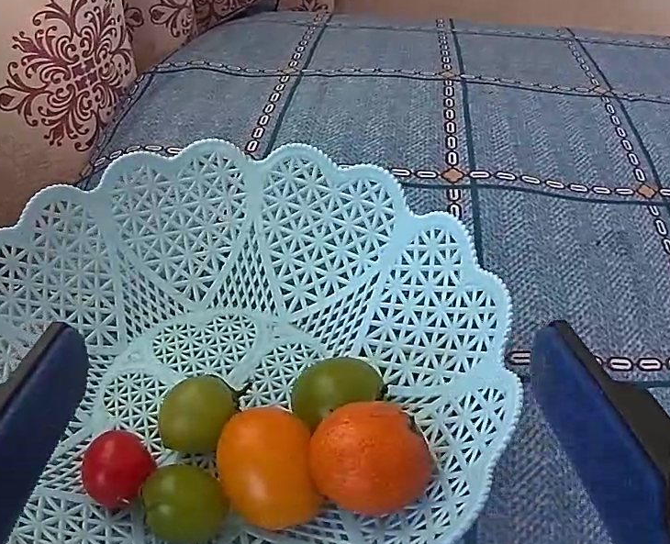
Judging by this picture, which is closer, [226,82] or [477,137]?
[477,137]

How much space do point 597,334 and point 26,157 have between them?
16.09 inches

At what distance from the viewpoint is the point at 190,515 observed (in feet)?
0.56

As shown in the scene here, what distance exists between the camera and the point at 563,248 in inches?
11.16

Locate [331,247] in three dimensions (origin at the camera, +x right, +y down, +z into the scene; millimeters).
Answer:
(-1, -11, 257)

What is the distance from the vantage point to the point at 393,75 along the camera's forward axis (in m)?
0.41

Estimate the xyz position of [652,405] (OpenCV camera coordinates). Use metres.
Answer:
(0.054, 0.025, 0.085)

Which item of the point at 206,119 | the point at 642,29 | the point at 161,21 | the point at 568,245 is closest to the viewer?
the point at 568,245

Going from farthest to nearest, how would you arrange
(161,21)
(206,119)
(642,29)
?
1. (642,29)
2. (161,21)
3. (206,119)

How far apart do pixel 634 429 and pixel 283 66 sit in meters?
0.42

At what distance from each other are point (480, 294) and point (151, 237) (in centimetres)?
15.3

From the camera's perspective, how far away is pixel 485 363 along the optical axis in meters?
0.19

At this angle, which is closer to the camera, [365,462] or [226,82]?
[365,462]

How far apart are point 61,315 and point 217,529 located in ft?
0.40

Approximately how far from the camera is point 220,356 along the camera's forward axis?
0.787ft

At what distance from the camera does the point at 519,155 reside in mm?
339

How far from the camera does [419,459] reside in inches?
6.42

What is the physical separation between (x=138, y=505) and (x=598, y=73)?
0.46 meters

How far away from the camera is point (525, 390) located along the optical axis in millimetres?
226

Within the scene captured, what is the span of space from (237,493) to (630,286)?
0.21 metres

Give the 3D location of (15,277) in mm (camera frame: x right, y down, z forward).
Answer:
(-138, 7, 219)

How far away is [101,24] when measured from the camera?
37.5cm

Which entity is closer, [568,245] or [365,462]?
[365,462]
